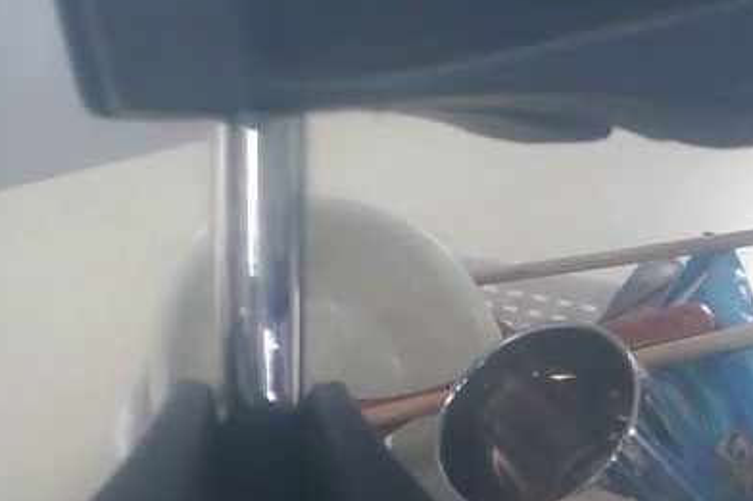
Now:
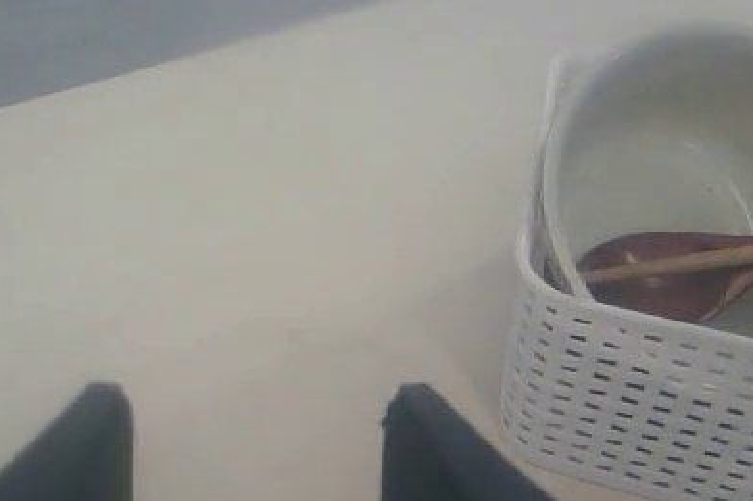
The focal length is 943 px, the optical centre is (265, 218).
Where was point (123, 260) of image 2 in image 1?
out of view
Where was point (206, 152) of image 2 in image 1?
out of view
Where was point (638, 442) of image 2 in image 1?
out of view
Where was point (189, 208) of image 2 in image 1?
out of view
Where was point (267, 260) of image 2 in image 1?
out of view
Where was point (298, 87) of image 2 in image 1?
out of view
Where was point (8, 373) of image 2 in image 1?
out of view
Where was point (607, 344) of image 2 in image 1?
out of view
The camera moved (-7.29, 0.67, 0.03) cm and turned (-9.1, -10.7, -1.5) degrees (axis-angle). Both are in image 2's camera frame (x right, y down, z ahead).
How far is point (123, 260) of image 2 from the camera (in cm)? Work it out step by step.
Match in image 1: out of view, so can't triangulate
Depth by eye ≈ 43.9 cm
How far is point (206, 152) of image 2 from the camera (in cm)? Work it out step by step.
Match in image 1: out of view, so can't triangulate
Depth by eye ≈ 50.5 cm
